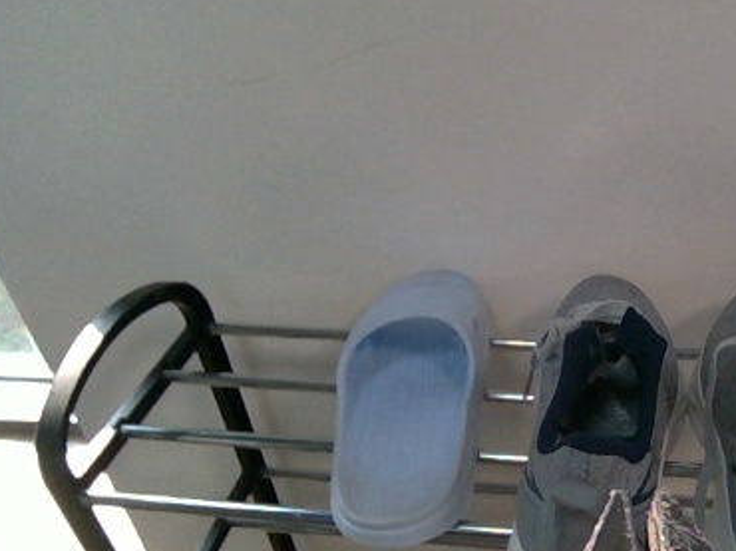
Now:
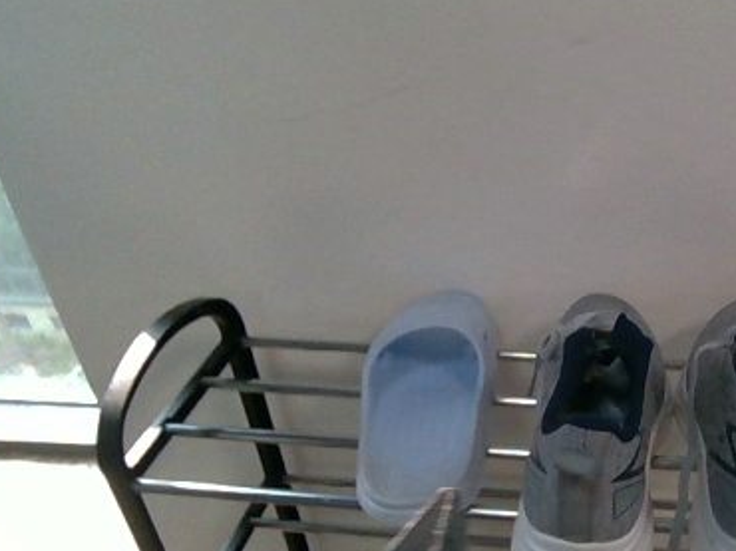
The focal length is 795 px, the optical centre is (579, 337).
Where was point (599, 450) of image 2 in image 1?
[604, 477]
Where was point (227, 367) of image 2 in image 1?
[194, 357]
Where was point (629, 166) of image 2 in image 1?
[637, 131]
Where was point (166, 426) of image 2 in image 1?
[120, 428]
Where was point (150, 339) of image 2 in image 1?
[97, 331]
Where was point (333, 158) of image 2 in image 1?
[300, 124]
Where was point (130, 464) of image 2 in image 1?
[77, 474]
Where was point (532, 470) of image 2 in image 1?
[527, 493]
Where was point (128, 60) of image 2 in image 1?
[60, 11]
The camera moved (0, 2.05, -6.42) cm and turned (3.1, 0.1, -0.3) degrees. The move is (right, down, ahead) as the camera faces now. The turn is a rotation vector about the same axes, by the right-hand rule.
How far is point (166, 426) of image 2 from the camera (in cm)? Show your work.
Same point in image 1: (120, 428)
Lens distortion: small
Corrected for the turn = (120, 428) rotated by (-3.1, -0.1, 0.3) degrees = (114, 470)
Shift in x = 114 - 166 = -52 px
Pixels from centre = 114 - 579 = -465 px
Depth = (focal length * move right - pixels from centre * move ahead) / shift = (795 * 0 - (-465) * (-6.42)) / (-52) = (0 - 2985.3) / (-52) = -2985.3 / (-52) = 57.4 cm
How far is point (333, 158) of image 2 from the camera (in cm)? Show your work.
Same point in image 1: (300, 124)
Lens distortion: small
Corrected for the turn = (300, 124) rotated by (-3.1, -0.1, 0.3) degrees = (303, 168)
Shift in x = 303 - 333 = -30 px
Pixels from centre = 303 - 579 = -276 px
Depth = (focal length * move right - pixels from centre * move ahead) / shift = (795 * 0 - (-276) * (-6.42)) / (-30) = (0 - 1771.92) / (-30) = -1771.92 / (-30) = 59.1 cm
